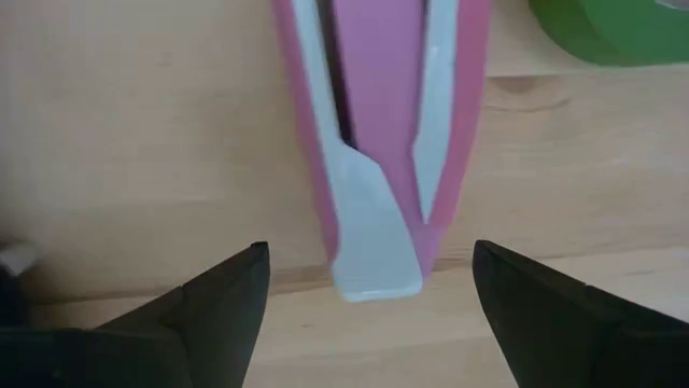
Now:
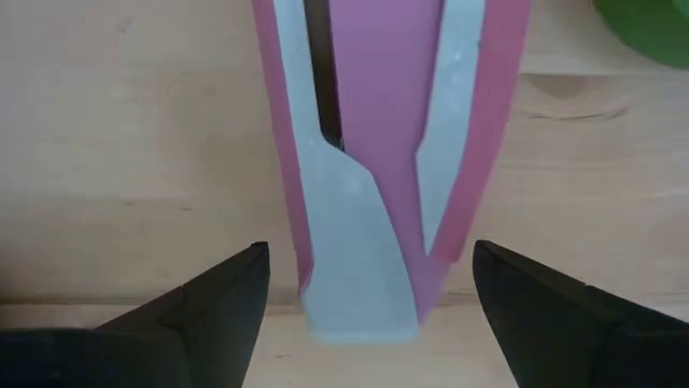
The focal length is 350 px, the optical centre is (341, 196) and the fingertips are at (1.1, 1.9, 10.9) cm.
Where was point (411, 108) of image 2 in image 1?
[407, 113]
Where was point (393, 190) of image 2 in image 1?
[396, 177]
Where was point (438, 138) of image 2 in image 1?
[429, 134]
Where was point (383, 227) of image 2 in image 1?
[391, 207]
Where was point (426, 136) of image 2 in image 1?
[420, 133]
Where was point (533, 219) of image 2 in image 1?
[502, 191]
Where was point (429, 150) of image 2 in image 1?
[422, 144]
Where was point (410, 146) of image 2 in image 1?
[407, 141]
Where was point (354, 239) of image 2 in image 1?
[370, 217]
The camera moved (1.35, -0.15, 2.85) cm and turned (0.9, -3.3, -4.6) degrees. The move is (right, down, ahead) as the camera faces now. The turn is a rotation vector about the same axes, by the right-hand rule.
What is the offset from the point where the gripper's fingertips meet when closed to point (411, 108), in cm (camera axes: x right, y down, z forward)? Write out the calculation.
In image 1: (407, 113)
Lens distortion: small
Without the rotation = (407, 113) rotated by (-0.9, 3.3, 4.6) degrees = (434, 124)
Shift in x = 434 - 411 = 23 px
Pixels from centre = 434 - 341 = 93 px
Depth = (focal length × move right - pixels from centre × move ahead) / shift = (350 × 1.35 - 93 × 2.85) / 23 = (472.5 - 265.05) / 23 = 207.45 / 23 = 9.0 cm
Right of the camera = (x - centre x) × depth / focal length = (411 - 341) × 9.0 / 350 = 1.8 cm
Down from the camera = (y - centre y) × depth / focal length = (108 - 196) × 9.0 / 350 = -2.3 cm
Offset = (right, down, depth) - fingertips = (1.8, -2.3, 9.0) - (1.1, 1.9, 10.9) = (0.7, -4.2, -1.9) cm
Between the fingers? no
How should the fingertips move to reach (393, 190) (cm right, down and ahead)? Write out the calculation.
In image 1: (396, 177)
Lens distortion: small
Without the rotation = (396, 177) rotated by (-0.9, 3.3, 4.6) degrees = (418, 188)
Shift in x = 418 - 393 = 25 px
Pixels from centre = 418 - 341 = 77 px
Depth = (focal length × move right - pixels from centre × move ahead) / shift = (350 × 1.35 - 77 × 2.85) / 25 = (472.5 - 219.45) / 25 = 253.05 / 25 = 10.1 cm
Right of the camera = (x - centre x) × depth / focal length = (393 - 341) × 10.1 / 350 = 1.5 cm
Down from the camera = (y - centre y) × depth / focal length = (190 - 196) × 10.1 / 350 = -0.2 cm
Offset = (right, down, depth) - fingertips = (1.5, -0.2, 10.1) - (1.1, 1.9, 10.9) = (0.4, -2.1, -0.8) cm
Between the fingers? no
